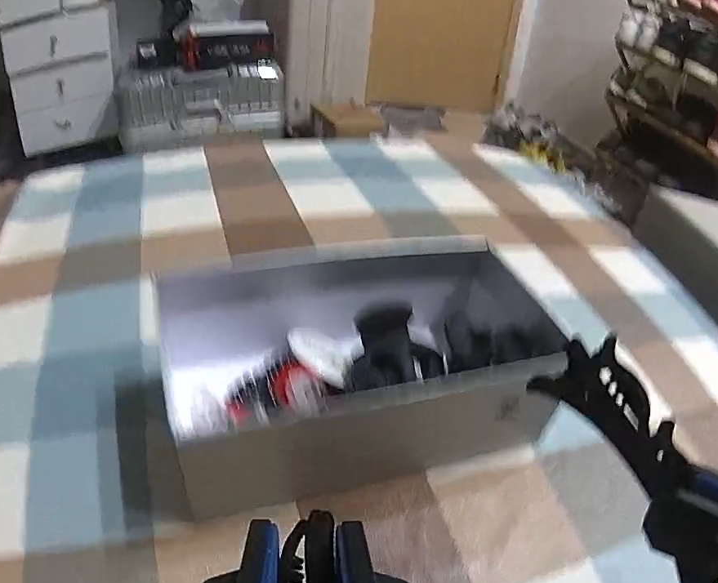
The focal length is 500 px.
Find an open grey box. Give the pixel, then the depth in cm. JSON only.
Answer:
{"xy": [354, 428], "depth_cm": 18.9}

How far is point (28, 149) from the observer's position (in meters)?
1.384

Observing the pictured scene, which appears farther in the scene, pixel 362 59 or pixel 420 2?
pixel 420 2

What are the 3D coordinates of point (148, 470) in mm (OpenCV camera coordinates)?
(-99, 81, 210)

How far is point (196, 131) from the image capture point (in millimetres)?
1346

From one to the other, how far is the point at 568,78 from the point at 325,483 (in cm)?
233.6

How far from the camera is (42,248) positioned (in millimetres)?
352

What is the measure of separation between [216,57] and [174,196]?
40.84 inches

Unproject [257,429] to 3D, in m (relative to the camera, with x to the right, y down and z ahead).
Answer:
(-0.035, 0.048, 0.169)

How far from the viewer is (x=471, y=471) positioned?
0.235 meters

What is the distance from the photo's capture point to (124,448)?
217 mm

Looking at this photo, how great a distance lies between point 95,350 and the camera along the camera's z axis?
26.8 centimetres

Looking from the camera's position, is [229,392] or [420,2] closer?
[229,392]

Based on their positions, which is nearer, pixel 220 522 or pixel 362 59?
pixel 220 522

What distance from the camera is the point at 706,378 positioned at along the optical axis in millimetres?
331

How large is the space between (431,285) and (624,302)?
207mm

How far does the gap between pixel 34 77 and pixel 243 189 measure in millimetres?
1349

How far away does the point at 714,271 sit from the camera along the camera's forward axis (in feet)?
1.402
